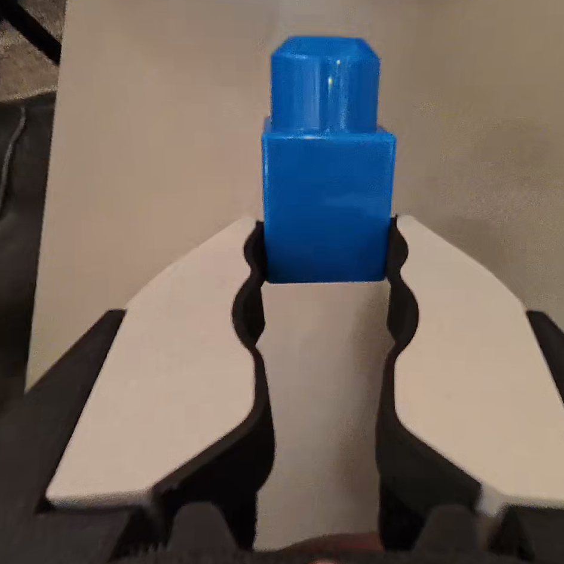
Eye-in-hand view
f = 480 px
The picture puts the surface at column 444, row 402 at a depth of 7.3cm.
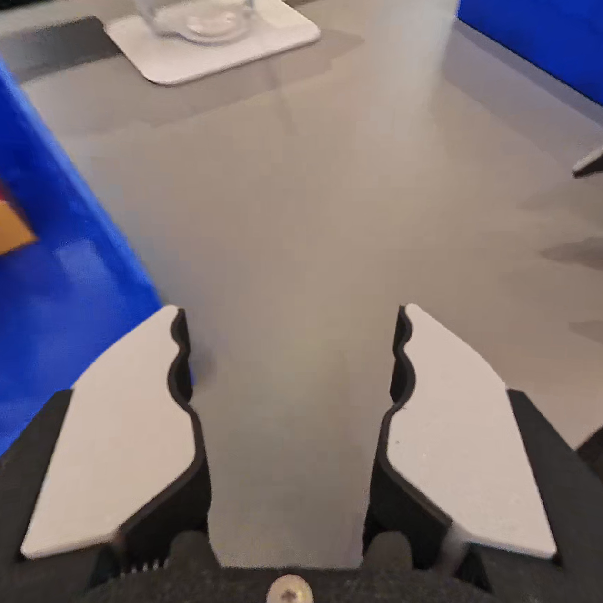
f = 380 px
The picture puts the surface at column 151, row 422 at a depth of 7.7cm.
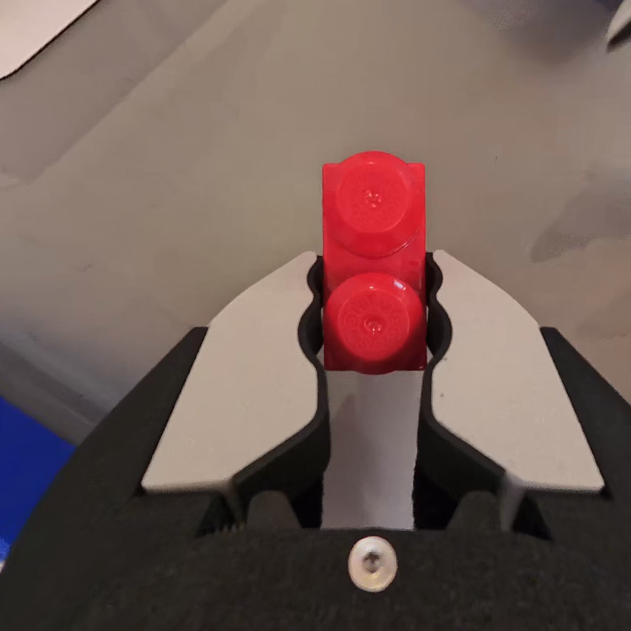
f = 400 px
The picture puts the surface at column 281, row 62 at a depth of 28.7cm.
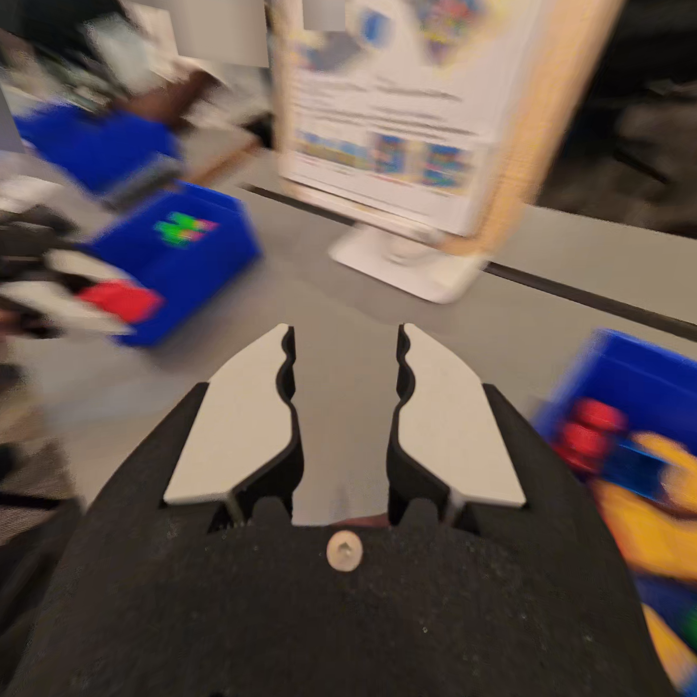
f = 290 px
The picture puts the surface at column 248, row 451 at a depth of 7.0cm.
